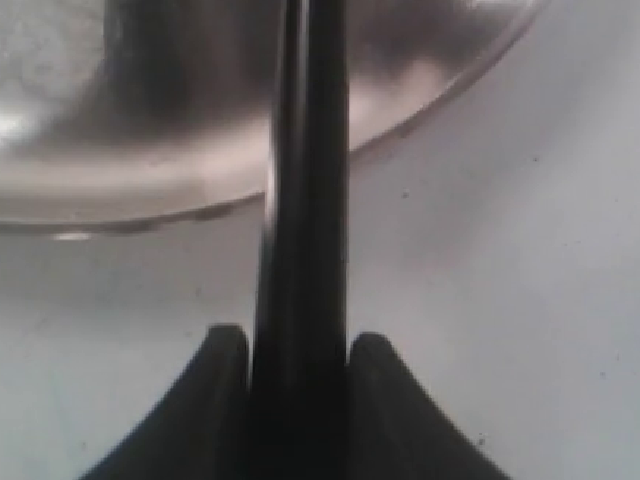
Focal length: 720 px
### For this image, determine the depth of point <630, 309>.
About 0.197 metres

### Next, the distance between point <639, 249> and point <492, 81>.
About 0.060 metres

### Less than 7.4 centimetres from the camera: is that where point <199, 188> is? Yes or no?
No

